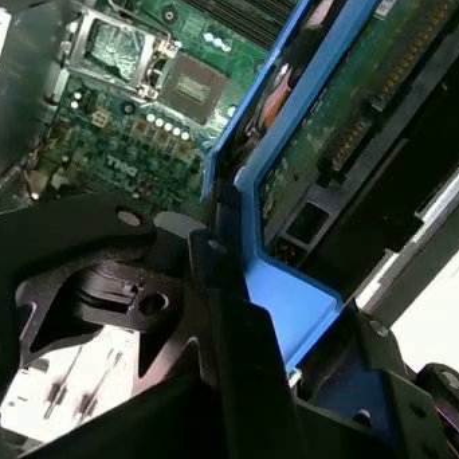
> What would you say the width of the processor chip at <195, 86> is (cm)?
4.1 centimetres.
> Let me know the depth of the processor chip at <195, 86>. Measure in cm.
39.8 centimetres.
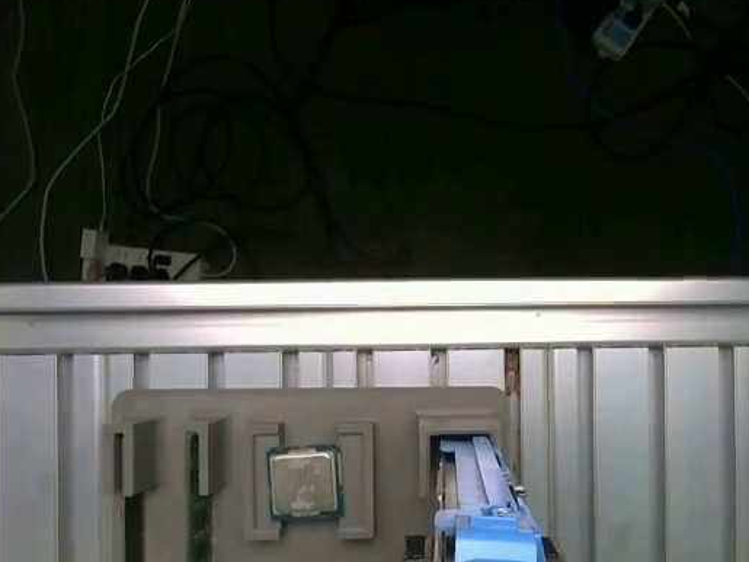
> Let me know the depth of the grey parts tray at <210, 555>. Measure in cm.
29.5 centimetres.
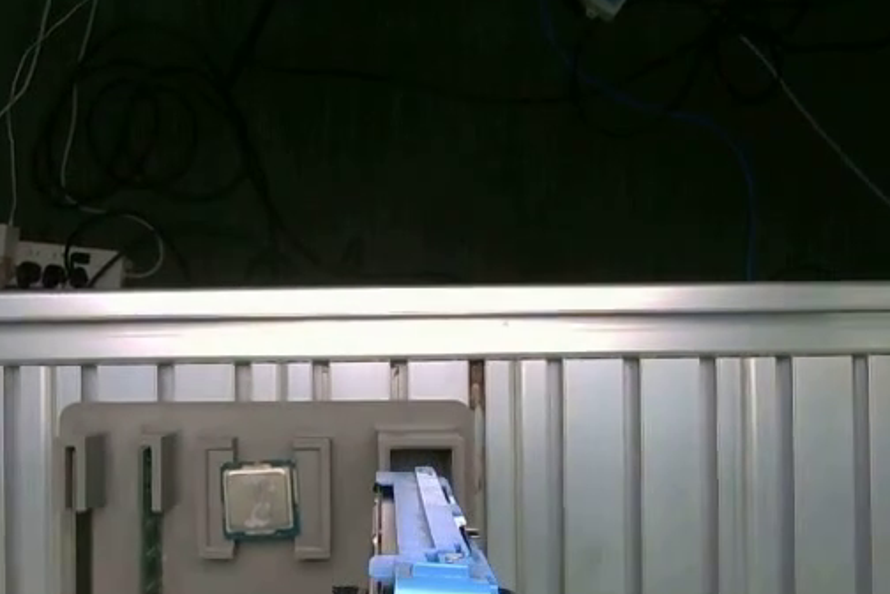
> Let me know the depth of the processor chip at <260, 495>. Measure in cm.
33.7 centimetres.
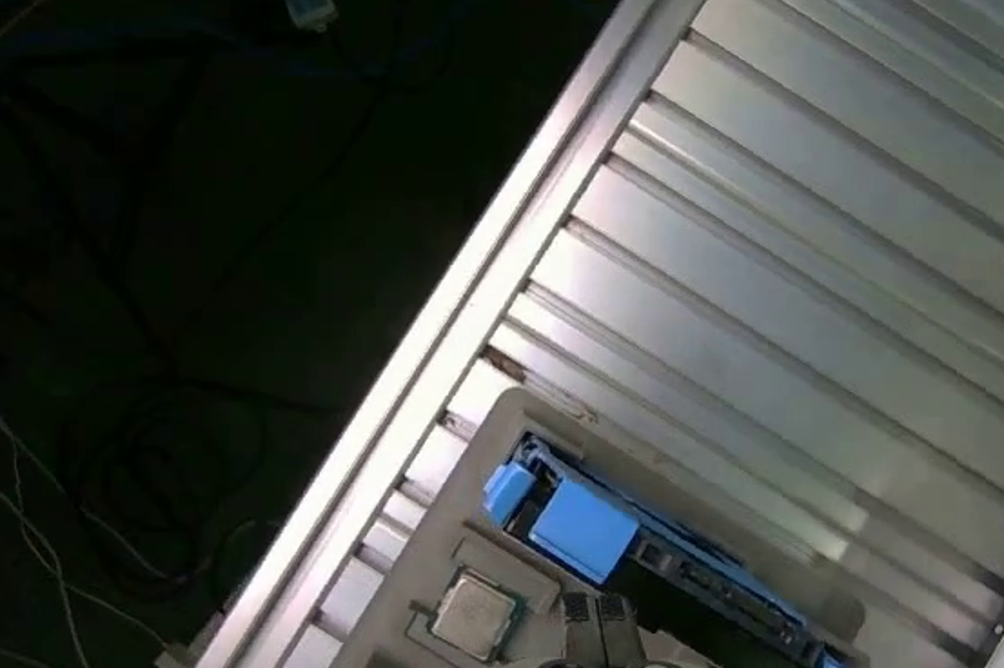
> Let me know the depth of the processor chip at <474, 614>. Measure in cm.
34.3 centimetres.
